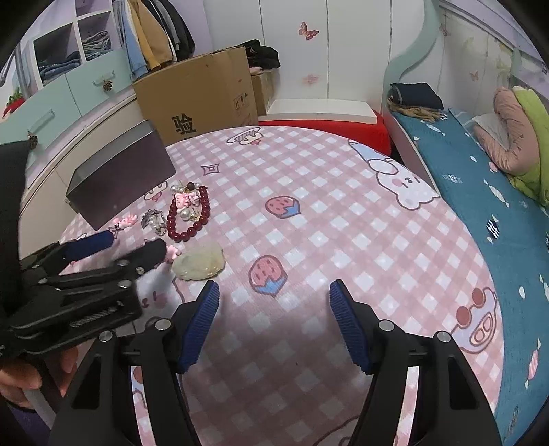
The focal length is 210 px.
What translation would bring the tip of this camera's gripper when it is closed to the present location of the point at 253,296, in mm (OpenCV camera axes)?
(-16, 9, 11)

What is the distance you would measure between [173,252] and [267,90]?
4.080ft

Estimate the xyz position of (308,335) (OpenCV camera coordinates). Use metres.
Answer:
(0.020, 0.065, 0.120)

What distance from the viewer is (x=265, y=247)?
0.538ft

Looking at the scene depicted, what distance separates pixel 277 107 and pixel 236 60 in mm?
505

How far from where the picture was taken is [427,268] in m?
0.132

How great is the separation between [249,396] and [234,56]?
100.4 cm

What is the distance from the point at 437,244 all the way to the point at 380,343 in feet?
0.420

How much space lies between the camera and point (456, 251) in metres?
0.134

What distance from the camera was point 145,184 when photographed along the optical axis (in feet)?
0.749

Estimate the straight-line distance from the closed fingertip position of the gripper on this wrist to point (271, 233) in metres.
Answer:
0.054

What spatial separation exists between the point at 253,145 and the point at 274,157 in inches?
1.79

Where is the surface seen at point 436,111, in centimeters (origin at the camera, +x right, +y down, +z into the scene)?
(95.2, -70.5, 83.5)

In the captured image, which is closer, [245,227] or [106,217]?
[245,227]

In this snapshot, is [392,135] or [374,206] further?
[392,135]

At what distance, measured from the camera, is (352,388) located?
9.3 cm

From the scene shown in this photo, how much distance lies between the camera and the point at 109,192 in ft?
0.647

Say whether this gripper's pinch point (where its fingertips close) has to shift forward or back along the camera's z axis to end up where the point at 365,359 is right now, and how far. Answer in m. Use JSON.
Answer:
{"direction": "back", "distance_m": 0.068}

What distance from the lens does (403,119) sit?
88.9cm

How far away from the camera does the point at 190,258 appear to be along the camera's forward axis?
0.157m

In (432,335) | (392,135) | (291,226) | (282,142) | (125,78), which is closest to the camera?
(432,335)

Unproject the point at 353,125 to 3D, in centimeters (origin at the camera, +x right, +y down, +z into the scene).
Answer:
(42.6, -57.3, 101.1)

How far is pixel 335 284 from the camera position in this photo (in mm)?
114

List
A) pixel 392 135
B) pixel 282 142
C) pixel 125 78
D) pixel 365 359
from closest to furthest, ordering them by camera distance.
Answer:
1. pixel 365 359
2. pixel 282 142
3. pixel 125 78
4. pixel 392 135

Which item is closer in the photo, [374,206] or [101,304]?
[101,304]

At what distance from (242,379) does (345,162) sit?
0.740ft

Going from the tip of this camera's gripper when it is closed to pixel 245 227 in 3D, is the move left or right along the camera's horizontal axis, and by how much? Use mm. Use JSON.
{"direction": "left", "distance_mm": 27}
